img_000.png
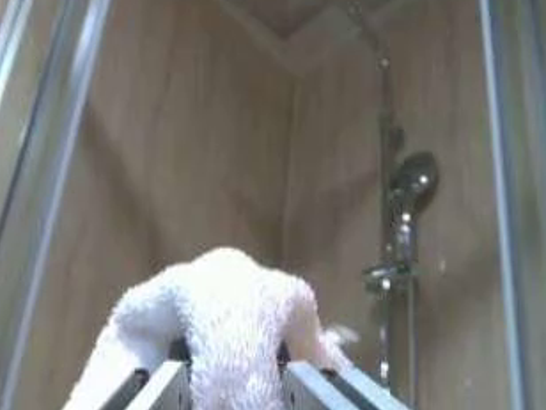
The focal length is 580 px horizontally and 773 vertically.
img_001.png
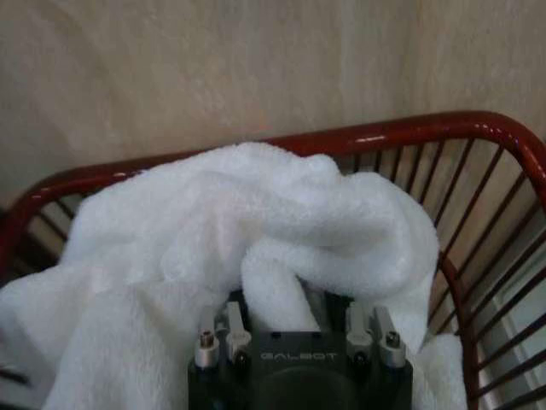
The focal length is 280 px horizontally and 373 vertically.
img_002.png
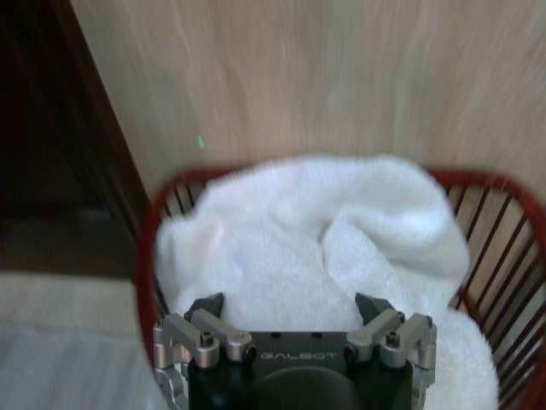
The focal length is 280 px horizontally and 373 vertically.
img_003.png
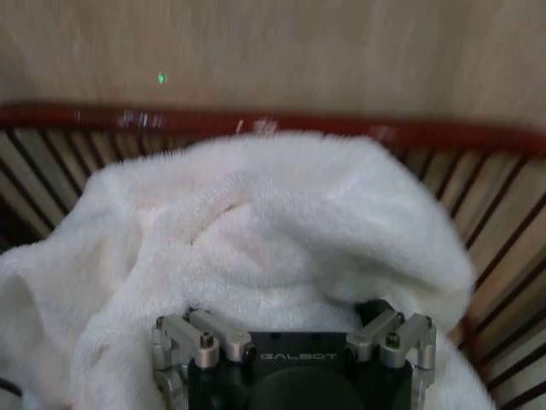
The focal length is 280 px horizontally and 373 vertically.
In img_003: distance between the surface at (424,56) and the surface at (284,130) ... 0.09 meters
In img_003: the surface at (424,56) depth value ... 0.17 meters
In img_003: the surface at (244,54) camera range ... 0.18 meters
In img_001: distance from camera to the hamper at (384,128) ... 0.20 meters
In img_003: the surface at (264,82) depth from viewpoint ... 0.18 meters
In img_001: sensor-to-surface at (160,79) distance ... 0.18 meters
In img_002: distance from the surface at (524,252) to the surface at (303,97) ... 0.27 meters
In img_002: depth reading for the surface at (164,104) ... 0.30 meters
